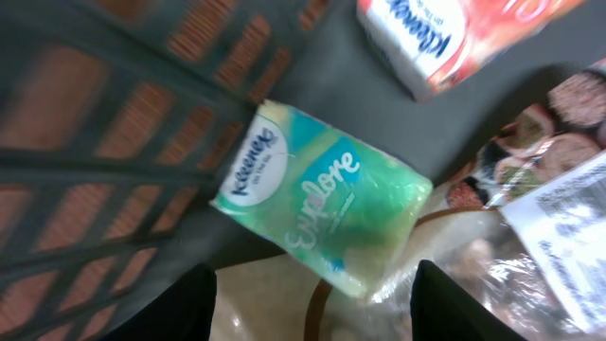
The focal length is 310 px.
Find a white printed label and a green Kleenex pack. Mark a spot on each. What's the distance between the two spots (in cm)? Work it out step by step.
White printed label: at (251, 184), depth ≈ 13.0 cm
Green Kleenex pack: at (325, 195), depth ≈ 11.9 cm
Difference across the image ≈ 3.1 cm
Depth difference = 13.0 - 11.9 = 1.1 cm
Total distance = √(difference across the image² + depth difference²) = √(3.1² + 1.1²) = 3.3 cm
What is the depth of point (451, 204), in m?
0.119
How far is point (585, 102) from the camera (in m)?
0.103
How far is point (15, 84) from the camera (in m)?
0.059
